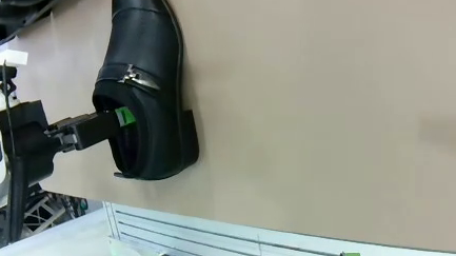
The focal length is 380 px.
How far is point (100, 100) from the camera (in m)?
0.45
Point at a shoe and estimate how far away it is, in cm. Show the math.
Location: (139, 80)
Endpoints: (97, 79), (181, 67)
Apparent span = sqrt((181 - 97)**2 + (79 - 67)**2) = 85 px
Physical span ~ 10.2 cm
Distance from the camera = focal length * physical span / apparent span = 380 * 10.2 / 85 = 45.6 cm
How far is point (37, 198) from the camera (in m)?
3.21
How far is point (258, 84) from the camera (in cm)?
39.7
